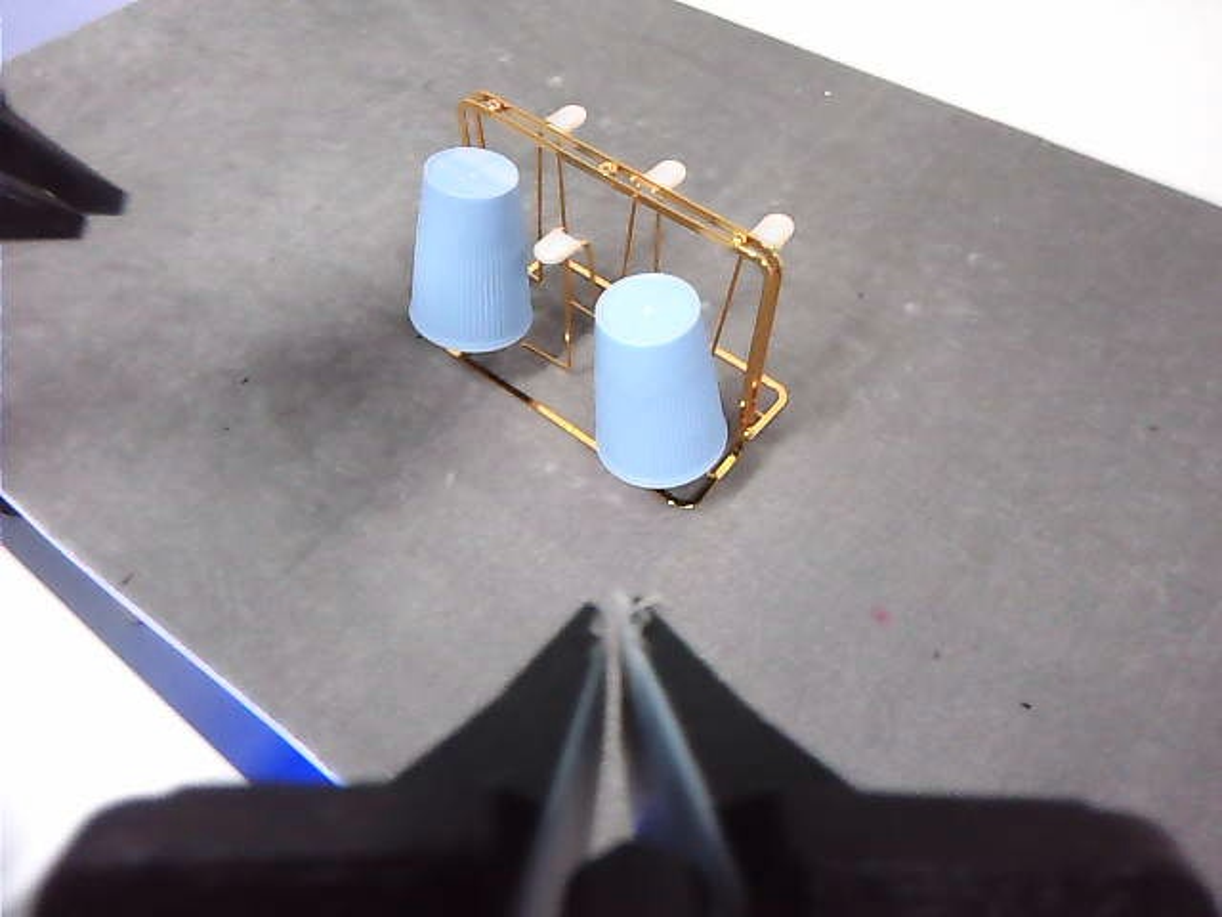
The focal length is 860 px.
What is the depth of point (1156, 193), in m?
0.74
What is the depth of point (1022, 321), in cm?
64.6
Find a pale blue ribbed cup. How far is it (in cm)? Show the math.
Location: (468, 306)
Edge pixels: (470, 148), (470, 350)
Span in the image = 350 - 148 = 202 px
Real span ≈ 11.7 cm
Distance = focal length × real span / span in the image = 860 × 11.7 / 202 = 49.8 cm
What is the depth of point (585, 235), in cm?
68.7
